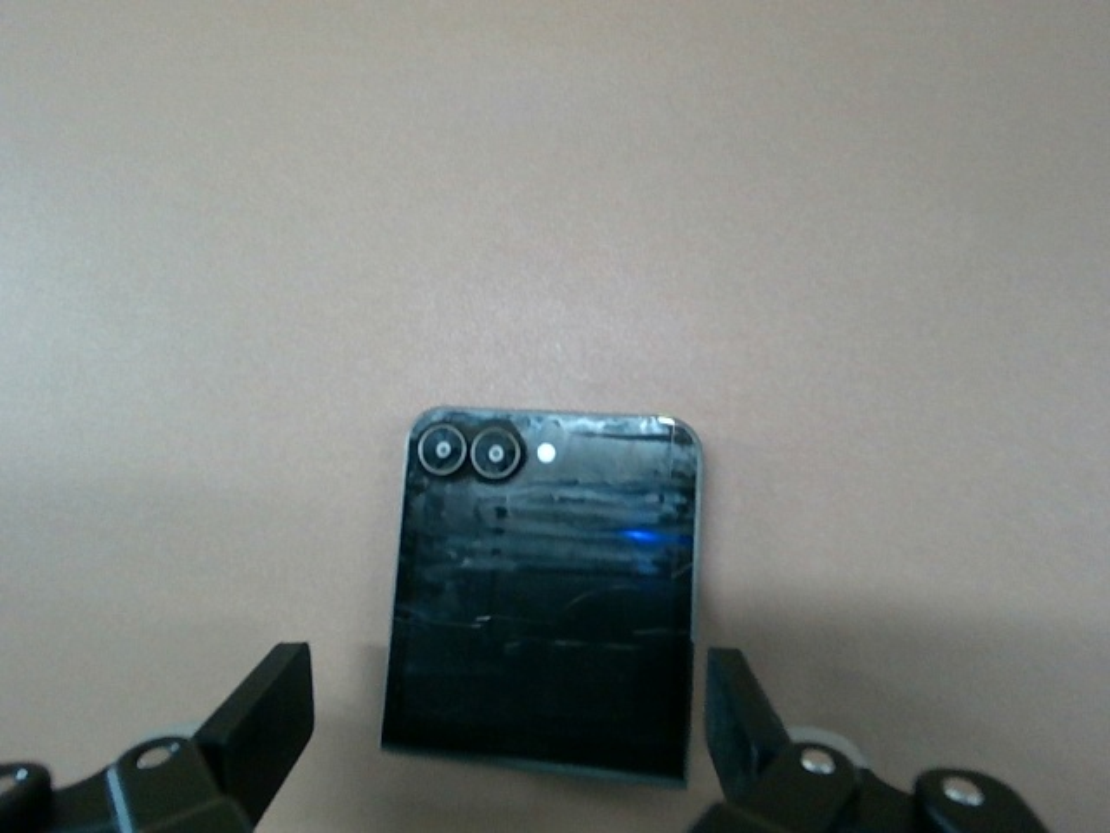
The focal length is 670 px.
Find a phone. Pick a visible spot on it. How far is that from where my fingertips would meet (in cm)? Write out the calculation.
Where the fingertips would meet: at (515, 663), depth ≈ 16.4 cm
Phone: at (541, 642), depth ≈ 16.1 cm
Ahead = object depth - fingertip depth = 16.1 - 16.4 = -0.3 cm
Right of the fingertips ≈ 0.7 cm
Down from the fingertips ≈ -0.6 cm
Straight-line distance = √(ahead² + right² + down²) = √((-0.3)² + 0.7² + (-0.6)²) = 1.0 cm
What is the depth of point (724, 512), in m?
0.168
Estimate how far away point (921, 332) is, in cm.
16.7
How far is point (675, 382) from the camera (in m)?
0.174
